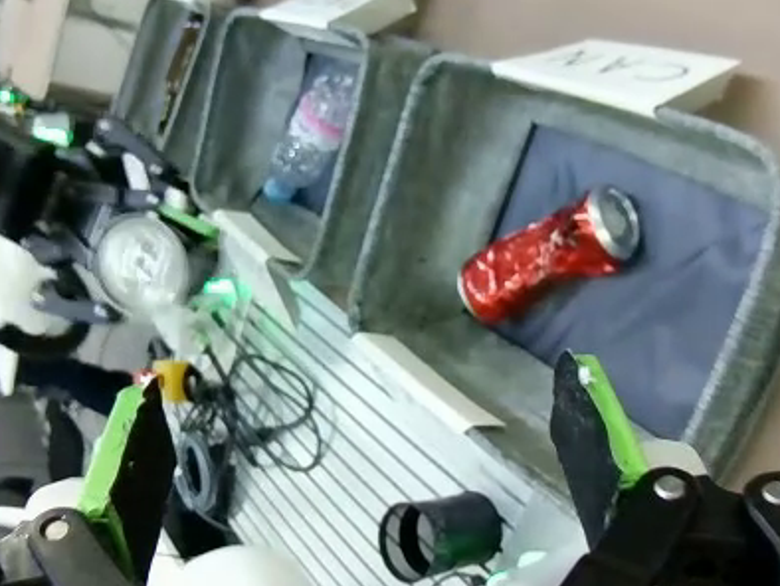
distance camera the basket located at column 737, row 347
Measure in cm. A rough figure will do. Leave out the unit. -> 30
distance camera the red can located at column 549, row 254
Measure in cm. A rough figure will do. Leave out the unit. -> 47
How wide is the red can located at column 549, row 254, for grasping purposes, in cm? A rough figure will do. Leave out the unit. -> 4
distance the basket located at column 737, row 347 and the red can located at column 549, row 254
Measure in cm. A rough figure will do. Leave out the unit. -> 17
